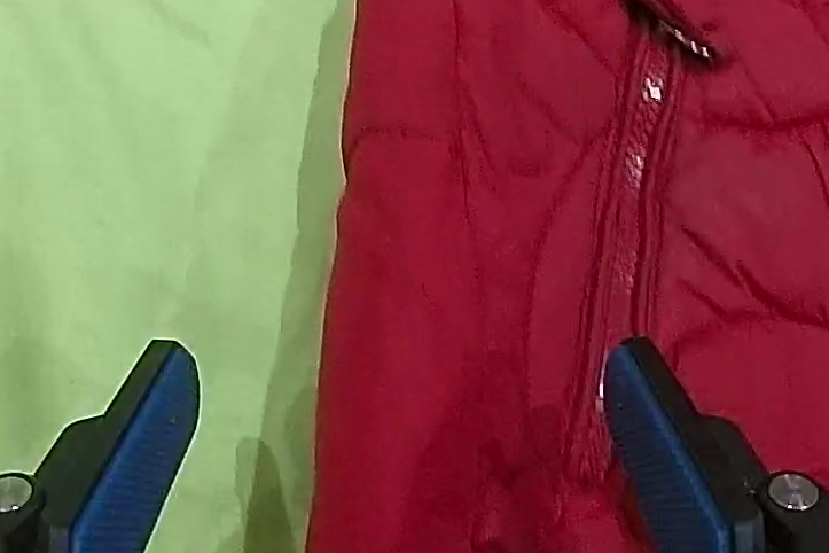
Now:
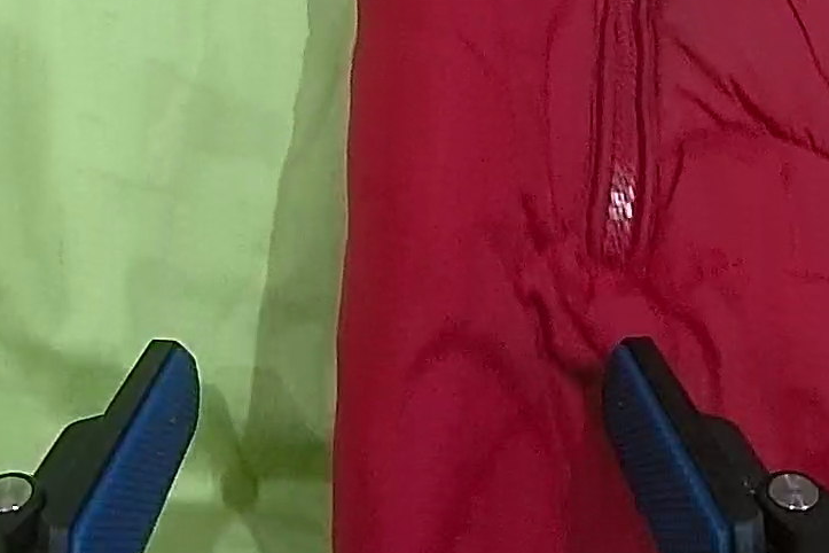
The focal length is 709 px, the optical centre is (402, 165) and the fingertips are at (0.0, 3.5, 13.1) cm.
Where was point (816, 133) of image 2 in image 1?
out of view
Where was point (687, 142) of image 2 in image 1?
[683, 344]
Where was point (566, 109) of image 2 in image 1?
[550, 331]
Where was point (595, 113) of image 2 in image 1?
[584, 325]
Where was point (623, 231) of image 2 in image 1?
[603, 452]
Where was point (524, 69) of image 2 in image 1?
[508, 294]
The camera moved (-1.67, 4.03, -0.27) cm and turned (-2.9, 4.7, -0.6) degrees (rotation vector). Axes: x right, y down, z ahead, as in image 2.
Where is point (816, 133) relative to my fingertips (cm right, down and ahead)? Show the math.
In image 1: out of view, so can't triangulate
Depth ≈ 17.9 cm
Right of the camera ≈ 11.9 cm
Down from the camera ≈ -0.9 cm
From the fingertips = (right, down, depth) − fingertips = (11.9, -0.9, 17.9) − (0.0, 3.5, 13.1) = (11.9, -4.4, 4.8) cm
Would the fingertips close on that exact spot? no
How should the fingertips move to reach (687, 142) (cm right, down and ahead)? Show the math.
In image 1: (683, 344)
Lens distortion: too large to triangulate
Depth ≈ 16.3 cm
Right of the camera ≈ 7.0 cm
Down from the camera ≈ -0.6 cm
From the fingertips = (right, down, depth) − fingertips = (7.0, -0.6, 16.3) − (0.0, 3.5, 13.1) = (7.0, -4.1, 3.2) cm
Would the fingertips close on that exact spot? no
